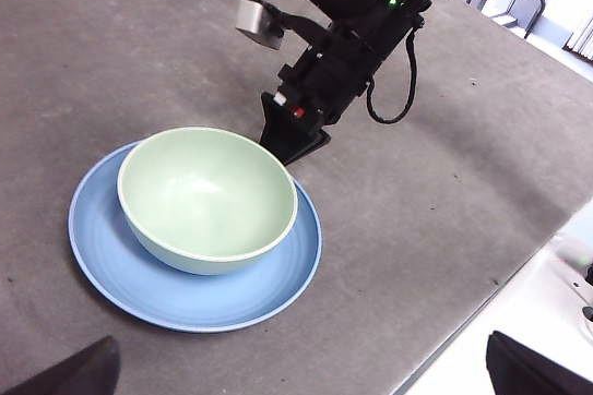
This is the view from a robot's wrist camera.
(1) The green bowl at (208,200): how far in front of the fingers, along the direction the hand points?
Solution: 34 cm
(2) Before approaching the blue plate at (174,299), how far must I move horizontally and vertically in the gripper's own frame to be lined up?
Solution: Left by 11 cm and down by 12 cm
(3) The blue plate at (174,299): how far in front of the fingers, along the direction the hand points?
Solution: 25 cm
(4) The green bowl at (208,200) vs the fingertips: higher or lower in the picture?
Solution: Higher
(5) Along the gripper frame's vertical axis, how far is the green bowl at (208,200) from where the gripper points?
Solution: Down by 7 cm
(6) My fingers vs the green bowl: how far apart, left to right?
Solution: Left by 9 cm
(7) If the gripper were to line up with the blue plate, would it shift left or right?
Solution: Left
